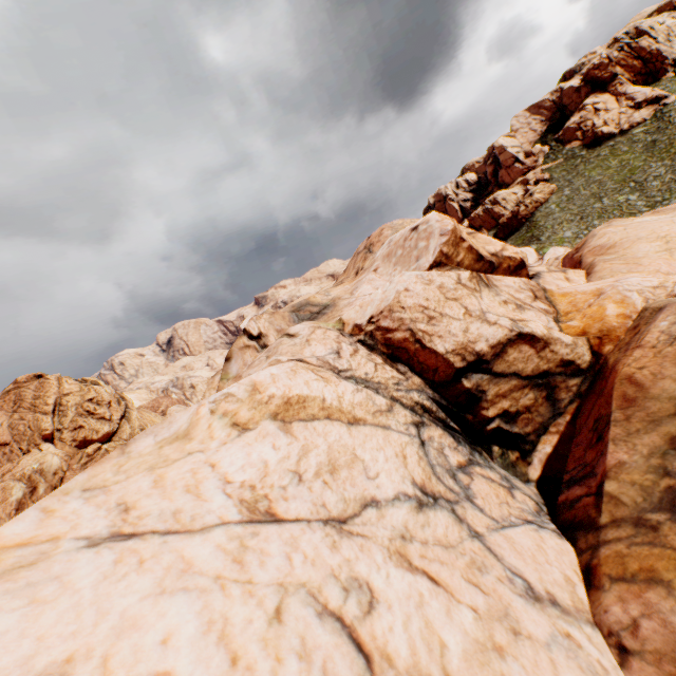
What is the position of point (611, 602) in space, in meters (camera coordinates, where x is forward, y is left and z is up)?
(6.45, -5.21, -5.05)

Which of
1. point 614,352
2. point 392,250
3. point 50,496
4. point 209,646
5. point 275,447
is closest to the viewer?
point 209,646

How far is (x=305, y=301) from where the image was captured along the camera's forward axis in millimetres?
21594

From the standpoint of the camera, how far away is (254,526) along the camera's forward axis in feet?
20.3

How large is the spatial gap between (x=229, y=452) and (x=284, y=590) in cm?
364

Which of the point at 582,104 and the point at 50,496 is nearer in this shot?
the point at 50,496

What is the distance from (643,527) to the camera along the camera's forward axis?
23.9 ft

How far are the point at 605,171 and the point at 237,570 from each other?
241 feet

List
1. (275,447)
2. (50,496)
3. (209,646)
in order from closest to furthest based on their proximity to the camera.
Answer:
(209,646)
(50,496)
(275,447)

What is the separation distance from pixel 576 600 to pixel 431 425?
597 centimetres

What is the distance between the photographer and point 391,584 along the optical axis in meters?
6.09

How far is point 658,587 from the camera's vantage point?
20.1 feet

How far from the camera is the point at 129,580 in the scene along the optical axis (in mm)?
4695

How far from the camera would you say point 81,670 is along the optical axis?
3.57 m

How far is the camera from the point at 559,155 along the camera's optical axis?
64.4 metres

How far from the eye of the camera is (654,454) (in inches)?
320

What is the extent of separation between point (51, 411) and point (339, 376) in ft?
196

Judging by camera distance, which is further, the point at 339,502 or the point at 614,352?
the point at 614,352

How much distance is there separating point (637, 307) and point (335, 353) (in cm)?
1120

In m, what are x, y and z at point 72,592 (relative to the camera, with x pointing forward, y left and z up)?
(4.41, 3.47, -3.31)

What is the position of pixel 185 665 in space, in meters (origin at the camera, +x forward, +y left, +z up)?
(3.85, 1.74, -3.74)

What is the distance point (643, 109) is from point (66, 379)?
105 meters

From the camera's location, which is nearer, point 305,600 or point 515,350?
point 305,600
